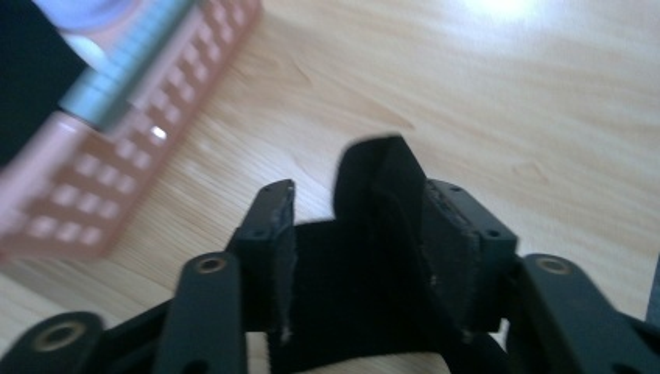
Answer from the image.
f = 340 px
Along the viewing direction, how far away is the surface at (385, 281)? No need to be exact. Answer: approx. 19 cm
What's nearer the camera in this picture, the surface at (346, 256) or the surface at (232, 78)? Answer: the surface at (346, 256)
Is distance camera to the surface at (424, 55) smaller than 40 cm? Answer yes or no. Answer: yes
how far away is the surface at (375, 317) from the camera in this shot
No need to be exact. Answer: approx. 18 cm
